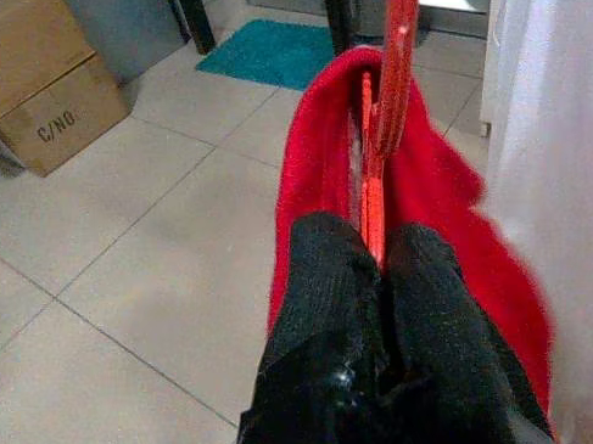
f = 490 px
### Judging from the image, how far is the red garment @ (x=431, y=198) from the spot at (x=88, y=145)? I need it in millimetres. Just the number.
1473

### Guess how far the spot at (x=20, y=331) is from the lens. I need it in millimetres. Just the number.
1073

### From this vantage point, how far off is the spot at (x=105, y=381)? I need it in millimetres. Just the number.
947

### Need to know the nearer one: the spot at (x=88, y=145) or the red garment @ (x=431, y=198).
red garment @ (x=431, y=198)

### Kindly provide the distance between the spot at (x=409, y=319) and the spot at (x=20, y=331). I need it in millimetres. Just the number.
1180

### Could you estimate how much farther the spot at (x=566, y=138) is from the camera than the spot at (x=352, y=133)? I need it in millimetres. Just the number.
286

